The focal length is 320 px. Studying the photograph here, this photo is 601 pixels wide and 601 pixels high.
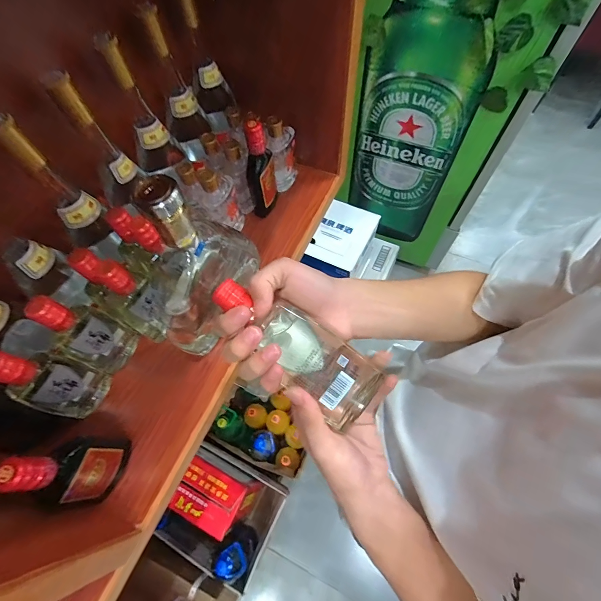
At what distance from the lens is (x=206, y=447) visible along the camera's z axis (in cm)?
106.8

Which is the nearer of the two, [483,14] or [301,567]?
[483,14]

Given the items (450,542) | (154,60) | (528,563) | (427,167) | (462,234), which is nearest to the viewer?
(528,563)

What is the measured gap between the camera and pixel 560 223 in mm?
2149

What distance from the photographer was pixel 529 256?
33.2cm

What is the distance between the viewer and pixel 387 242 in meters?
1.631

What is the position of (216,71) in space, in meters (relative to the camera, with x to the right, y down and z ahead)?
(-0.132, -0.359, 0.498)

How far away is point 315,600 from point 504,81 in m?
1.885

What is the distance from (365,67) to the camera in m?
1.011

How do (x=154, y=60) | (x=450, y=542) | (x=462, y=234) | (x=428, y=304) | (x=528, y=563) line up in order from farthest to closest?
(x=462, y=234) → (x=154, y=60) → (x=428, y=304) → (x=450, y=542) → (x=528, y=563)

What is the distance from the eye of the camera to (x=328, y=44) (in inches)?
18.31

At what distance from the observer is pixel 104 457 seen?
356 millimetres

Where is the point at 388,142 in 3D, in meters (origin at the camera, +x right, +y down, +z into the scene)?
(0.337, -0.608, 1.222)

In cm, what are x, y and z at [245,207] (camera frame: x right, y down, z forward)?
(-10.1, -16.9, 57.6)

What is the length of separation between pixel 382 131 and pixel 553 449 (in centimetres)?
122.6

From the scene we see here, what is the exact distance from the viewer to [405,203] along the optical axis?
1.441 meters

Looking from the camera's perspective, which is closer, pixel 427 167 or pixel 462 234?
pixel 427 167

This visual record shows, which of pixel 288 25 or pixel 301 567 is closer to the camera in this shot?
pixel 288 25

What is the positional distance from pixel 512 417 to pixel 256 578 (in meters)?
1.485

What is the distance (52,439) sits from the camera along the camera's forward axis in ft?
1.352

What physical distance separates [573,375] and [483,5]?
3.232ft

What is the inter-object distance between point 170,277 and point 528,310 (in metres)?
0.408
